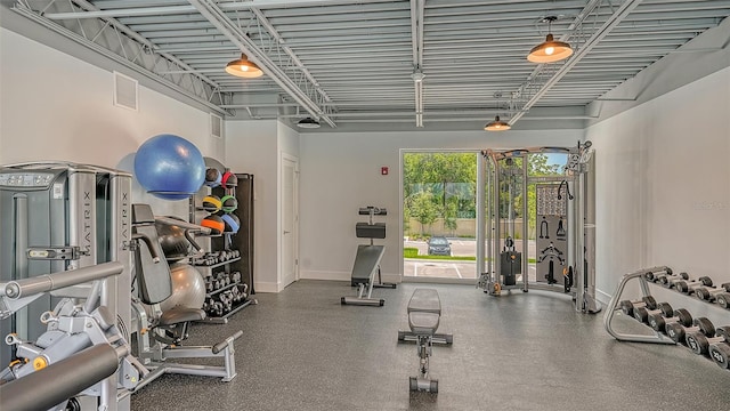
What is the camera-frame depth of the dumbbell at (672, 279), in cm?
402.7
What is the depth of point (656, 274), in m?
4.305
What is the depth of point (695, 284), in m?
3.745
